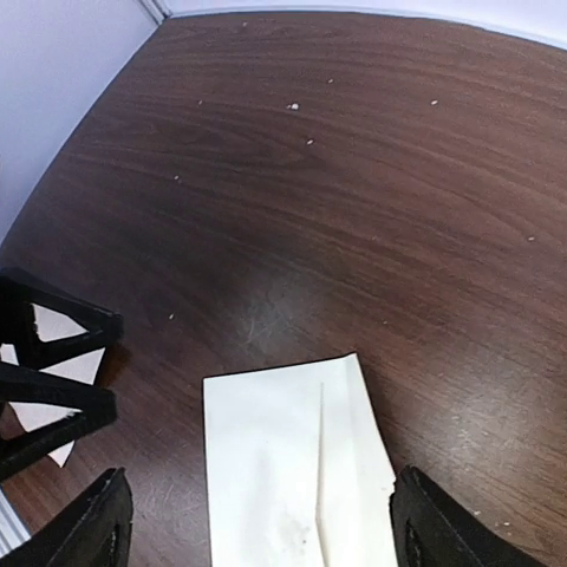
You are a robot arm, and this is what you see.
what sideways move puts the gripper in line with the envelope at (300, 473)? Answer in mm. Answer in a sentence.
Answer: In the left-right direction, the envelope at (300, 473) is displaced from the claw by 29 mm right.
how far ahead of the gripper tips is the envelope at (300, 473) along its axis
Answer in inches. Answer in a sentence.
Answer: Looking down the gripper's axis, the fingertips are behind the envelope at (300, 473) by 4.5 in.
